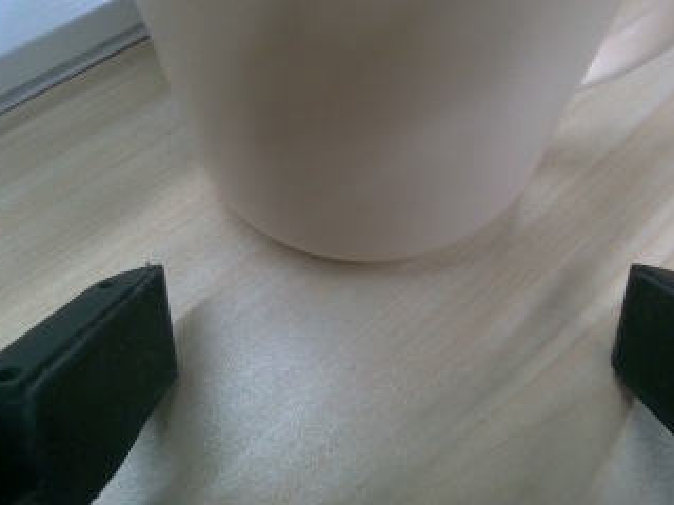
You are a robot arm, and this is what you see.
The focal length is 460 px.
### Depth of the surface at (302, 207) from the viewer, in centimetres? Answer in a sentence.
The distance from the camera to the surface at (302, 207) comes out to 8.9 cm.

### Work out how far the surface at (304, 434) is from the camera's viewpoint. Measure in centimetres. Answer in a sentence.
The surface at (304, 434) sits 9.0 cm from the camera.

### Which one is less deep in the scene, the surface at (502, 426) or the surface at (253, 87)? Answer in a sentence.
Between the surface at (502, 426) and the surface at (253, 87), the one closer to the camera is the surface at (253, 87).

